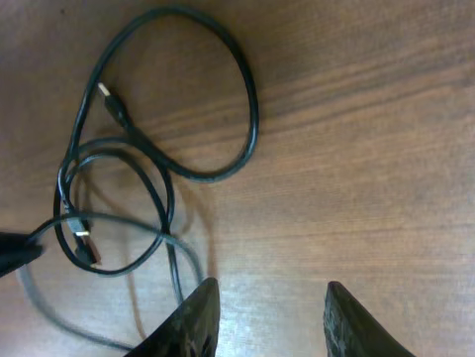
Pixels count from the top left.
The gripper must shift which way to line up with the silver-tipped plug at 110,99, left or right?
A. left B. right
A. left
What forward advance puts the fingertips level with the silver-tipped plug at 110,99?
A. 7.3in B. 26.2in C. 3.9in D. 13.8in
A. 7.3in
